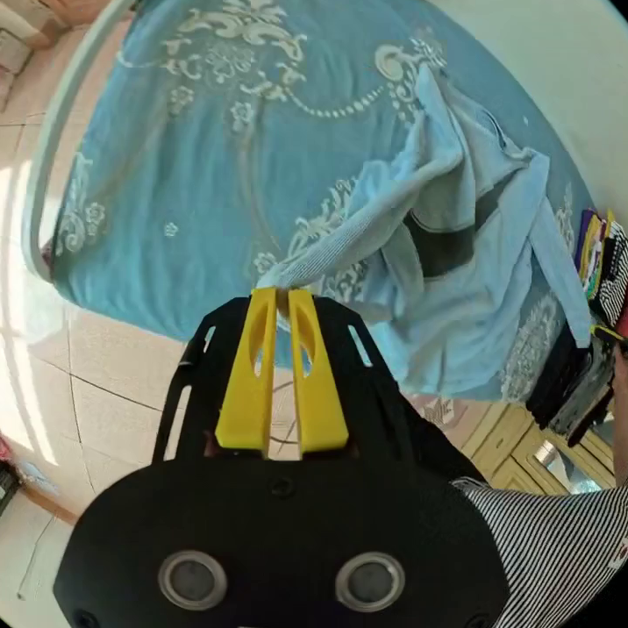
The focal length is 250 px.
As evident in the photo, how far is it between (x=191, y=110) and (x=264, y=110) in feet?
0.40

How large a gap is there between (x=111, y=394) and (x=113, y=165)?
1.17 metres

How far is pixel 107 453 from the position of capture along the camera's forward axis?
1057mm

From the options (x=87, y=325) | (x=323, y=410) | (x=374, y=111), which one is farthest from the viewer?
(x=87, y=325)

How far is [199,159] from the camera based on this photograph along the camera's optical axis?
1.022 feet

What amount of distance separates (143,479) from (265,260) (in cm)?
37.6

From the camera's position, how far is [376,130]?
1.187 ft

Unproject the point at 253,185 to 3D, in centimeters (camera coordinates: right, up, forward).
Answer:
(-9.2, 20.4, 35.0)

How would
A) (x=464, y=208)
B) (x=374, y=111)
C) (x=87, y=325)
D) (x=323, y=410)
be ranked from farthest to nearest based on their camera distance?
(x=87, y=325), (x=464, y=208), (x=374, y=111), (x=323, y=410)

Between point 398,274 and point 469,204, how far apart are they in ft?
0.80

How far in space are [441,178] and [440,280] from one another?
0.21 m

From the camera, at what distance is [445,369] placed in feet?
1.87

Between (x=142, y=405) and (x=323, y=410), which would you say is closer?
(x=323, y=410)

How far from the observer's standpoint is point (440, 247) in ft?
1.53

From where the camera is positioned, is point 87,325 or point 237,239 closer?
point 237,239

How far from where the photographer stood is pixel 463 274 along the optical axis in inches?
19.69

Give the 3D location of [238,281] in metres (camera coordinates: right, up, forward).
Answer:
(-0.125, 0.054, 0.392)

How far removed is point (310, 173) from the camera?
1.204 ft

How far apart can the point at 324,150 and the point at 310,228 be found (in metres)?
0.14

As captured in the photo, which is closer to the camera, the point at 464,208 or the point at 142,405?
the point at 464,208

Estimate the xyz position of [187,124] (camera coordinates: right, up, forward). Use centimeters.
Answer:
(-19.4, 30.4, 28.4)

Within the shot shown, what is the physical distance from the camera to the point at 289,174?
14.13 inches

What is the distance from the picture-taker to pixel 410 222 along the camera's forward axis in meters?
0.43
